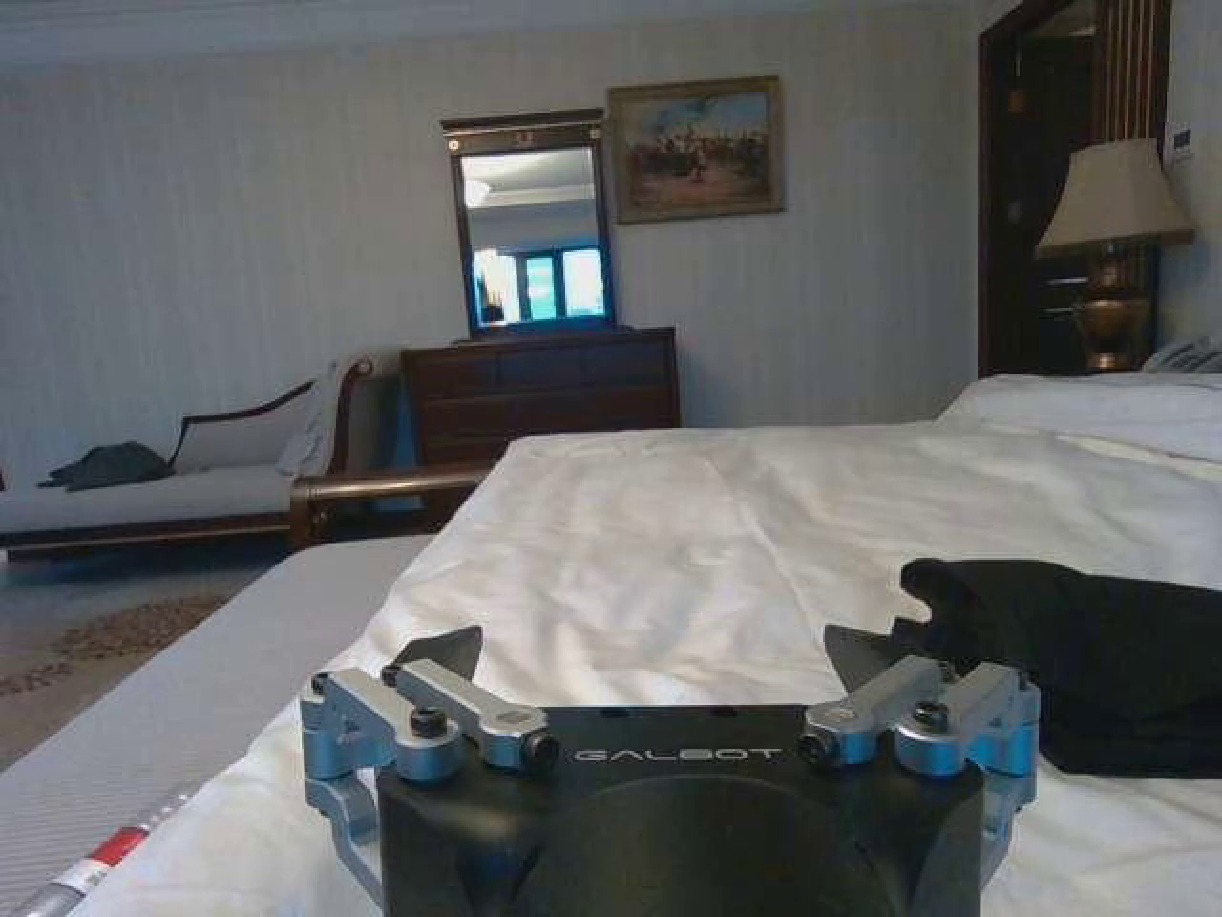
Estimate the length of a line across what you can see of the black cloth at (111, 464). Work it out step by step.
Actual size: about 49.8 cm
Endpoints: (50, 473), (160, 458)
Size in pixels = sqrt((160 - 50)^2 + (473 - 458)^2) = 111 px
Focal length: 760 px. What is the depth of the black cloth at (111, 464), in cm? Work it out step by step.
Depth = focal length * actual size / size in pixels = 760 * 49.8 / 111 = 341.0 cm
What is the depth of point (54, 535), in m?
3.00
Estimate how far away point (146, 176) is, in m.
3.47
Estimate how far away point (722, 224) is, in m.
3.61
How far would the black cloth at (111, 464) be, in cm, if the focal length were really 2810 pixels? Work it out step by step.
Depth = focal length * actual size / size in pixels = 2810 * 49.8 / 111 = 1260.7 cm
